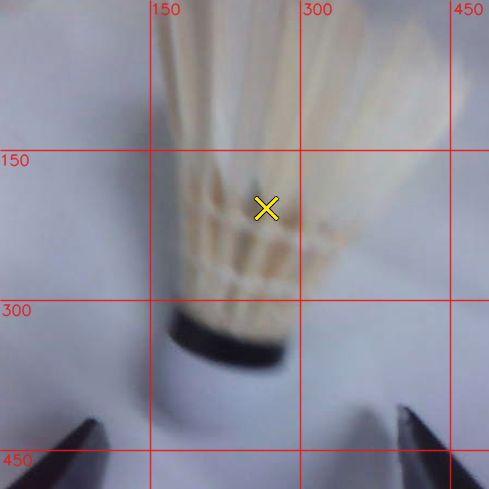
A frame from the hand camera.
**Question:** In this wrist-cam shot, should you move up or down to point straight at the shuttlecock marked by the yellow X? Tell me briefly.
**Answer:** It's up.

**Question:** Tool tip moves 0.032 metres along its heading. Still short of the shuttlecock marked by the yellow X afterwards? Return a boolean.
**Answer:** false

